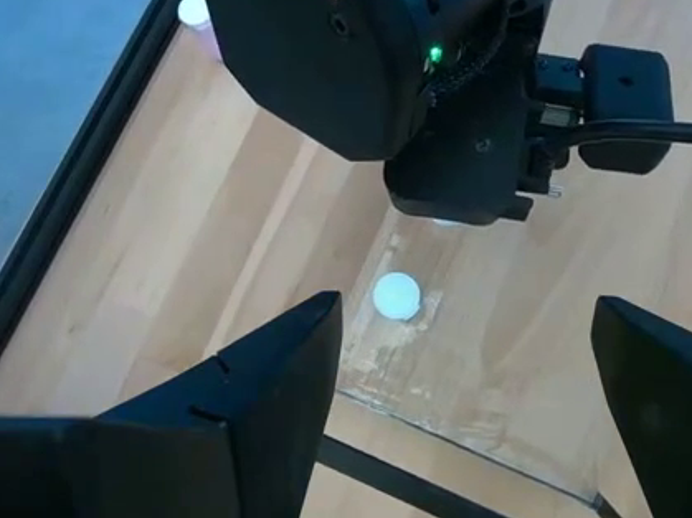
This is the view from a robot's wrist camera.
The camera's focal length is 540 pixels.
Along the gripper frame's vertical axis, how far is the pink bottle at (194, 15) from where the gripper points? Up 0.069 meters.
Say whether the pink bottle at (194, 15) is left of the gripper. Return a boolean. true
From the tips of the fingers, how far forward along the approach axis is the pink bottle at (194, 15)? About 0.330 meters.
